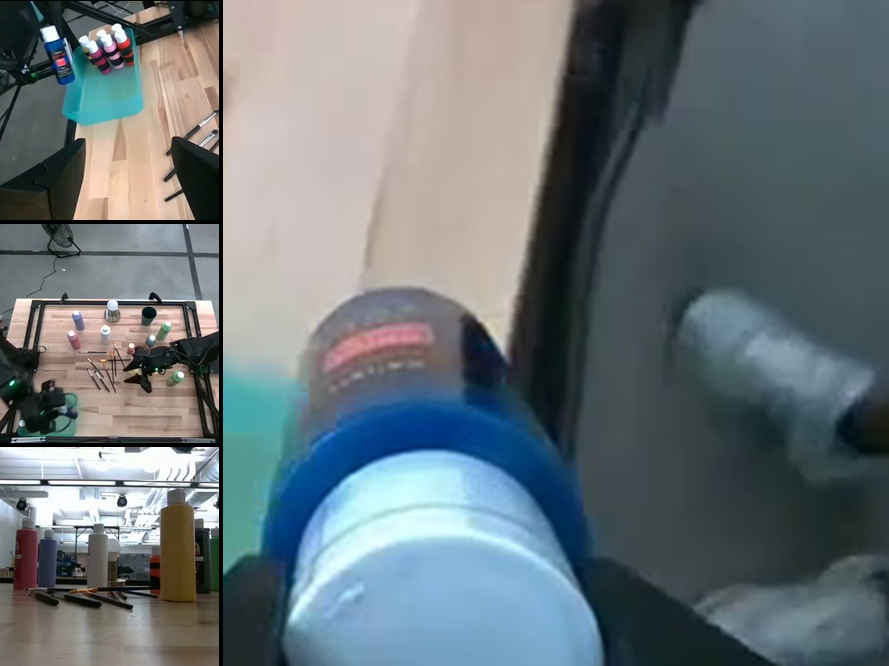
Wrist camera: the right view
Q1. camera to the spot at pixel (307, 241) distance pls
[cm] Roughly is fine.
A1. 34 centimetres.

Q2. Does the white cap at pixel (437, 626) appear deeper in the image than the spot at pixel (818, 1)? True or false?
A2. False.

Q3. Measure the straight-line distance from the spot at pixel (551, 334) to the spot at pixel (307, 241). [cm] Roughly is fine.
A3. 8 centimetres.

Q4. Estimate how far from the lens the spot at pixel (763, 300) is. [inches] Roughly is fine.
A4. 56 inches.

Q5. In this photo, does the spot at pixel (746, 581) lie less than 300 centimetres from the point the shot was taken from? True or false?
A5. True.

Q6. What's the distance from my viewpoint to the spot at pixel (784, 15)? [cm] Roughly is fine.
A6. 148 centimetres.

